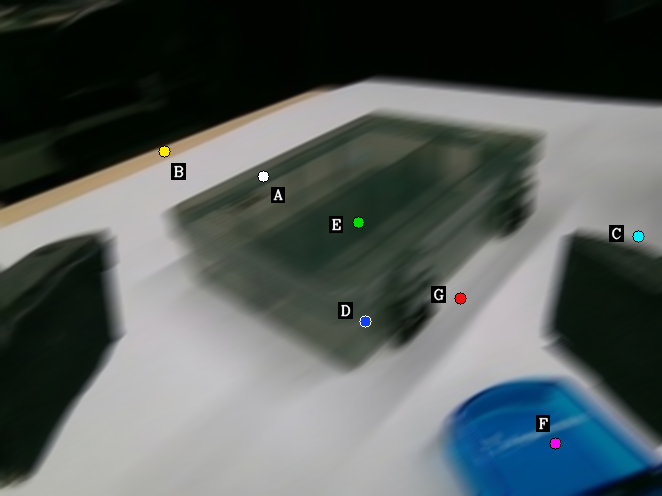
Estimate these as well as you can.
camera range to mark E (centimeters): 27.8
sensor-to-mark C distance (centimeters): 28.0
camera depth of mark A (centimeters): 29.3
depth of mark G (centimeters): 24.1
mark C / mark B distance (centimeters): 47.5
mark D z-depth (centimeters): 19.1
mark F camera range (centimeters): 14.8
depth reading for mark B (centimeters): 53.3
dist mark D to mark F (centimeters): 7.8
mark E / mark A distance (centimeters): 7.0
